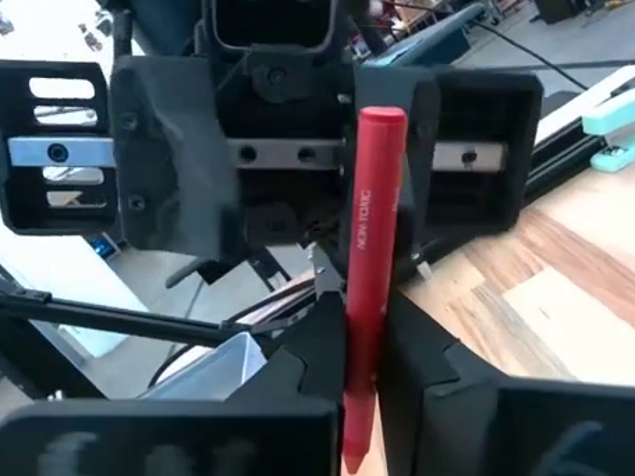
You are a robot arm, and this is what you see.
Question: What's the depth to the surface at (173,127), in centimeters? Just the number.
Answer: 11.7

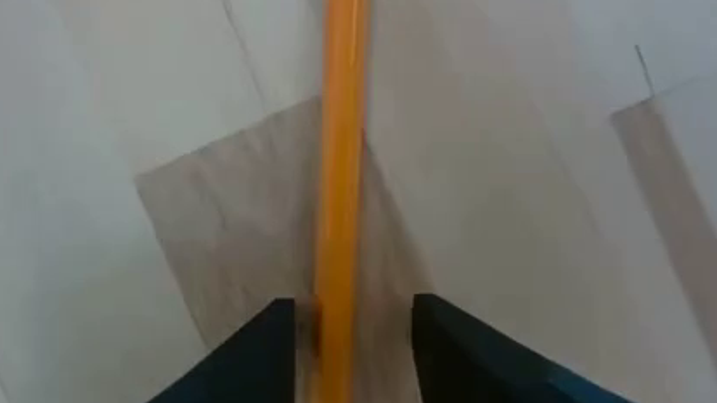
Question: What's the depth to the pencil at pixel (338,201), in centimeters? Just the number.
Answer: 9.9

